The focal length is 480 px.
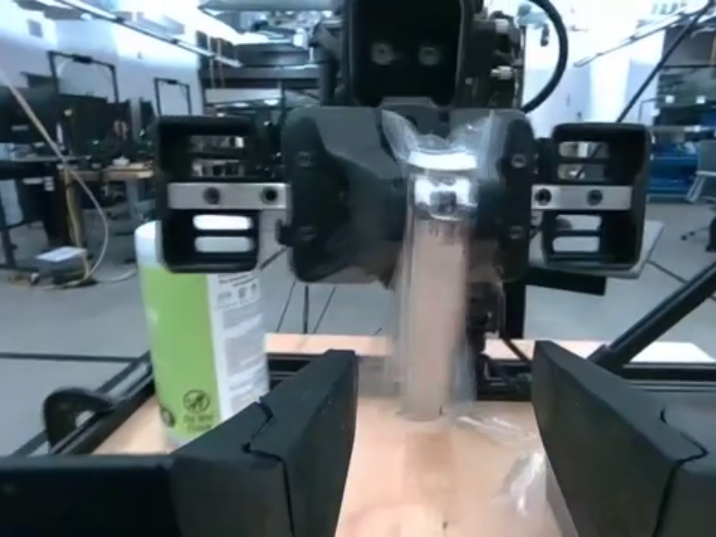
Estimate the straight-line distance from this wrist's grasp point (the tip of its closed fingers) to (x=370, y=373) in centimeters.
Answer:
49.1

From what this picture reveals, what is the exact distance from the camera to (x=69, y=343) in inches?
113.77

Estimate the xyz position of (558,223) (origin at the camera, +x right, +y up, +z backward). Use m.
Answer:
(0.081, 0.018, -0.188)

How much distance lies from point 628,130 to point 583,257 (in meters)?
0.053

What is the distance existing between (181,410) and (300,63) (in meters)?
5.584

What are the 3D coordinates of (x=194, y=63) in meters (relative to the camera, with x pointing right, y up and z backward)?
(-1.745, 2.210, -5.361)

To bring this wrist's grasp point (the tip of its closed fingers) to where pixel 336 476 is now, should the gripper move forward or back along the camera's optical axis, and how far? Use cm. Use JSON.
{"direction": "back", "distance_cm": 2.3}

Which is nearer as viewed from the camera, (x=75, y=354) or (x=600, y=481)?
(x=600, y=481)

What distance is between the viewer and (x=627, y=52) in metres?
4.534

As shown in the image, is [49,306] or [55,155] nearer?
[49,306]

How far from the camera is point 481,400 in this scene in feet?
1.754

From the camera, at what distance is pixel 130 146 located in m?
4.889

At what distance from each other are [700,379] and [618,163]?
488 millimetres

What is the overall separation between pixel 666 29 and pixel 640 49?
0.965 ft

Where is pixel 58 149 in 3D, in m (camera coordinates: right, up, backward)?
(-2.426, 0.966, -4.130)

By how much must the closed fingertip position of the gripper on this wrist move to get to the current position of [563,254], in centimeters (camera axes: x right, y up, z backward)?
(6.2, 2.6, -7.6)

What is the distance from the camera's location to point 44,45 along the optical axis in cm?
476.8

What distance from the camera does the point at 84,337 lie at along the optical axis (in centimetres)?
298.1

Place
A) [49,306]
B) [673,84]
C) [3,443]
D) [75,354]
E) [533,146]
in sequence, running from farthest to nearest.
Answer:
[673,84]
[49,306]
[75,354]
[3,443]
[533,146]

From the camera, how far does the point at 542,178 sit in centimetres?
18.5

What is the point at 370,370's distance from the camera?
1.939 ft

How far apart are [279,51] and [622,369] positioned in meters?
5.643

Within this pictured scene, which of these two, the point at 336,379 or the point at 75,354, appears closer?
the point at 336,379

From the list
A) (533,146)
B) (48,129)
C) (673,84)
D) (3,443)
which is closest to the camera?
(533,146)

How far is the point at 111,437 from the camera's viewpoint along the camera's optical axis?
49.9 cm

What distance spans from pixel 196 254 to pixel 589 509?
0.513 ft

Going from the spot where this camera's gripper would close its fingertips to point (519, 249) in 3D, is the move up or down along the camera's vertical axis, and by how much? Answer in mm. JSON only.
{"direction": "up", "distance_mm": 27}
